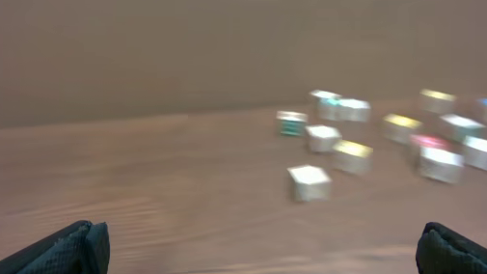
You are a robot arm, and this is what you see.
In this image, the farther of the acorn-marked cube at (486, 153) and the plain pale cube at (311, 178) from the gripper's fingertips is the acorn-marked cube.
Since the acorn-marked cube at (486, 153) won't move, the blue-marked cube at (291, 119) must go to the right in the image to meet it.
Vertical direction of the plain pale cube at (311, 178) from the blue-marked cube at (291, 119) in the frame: down
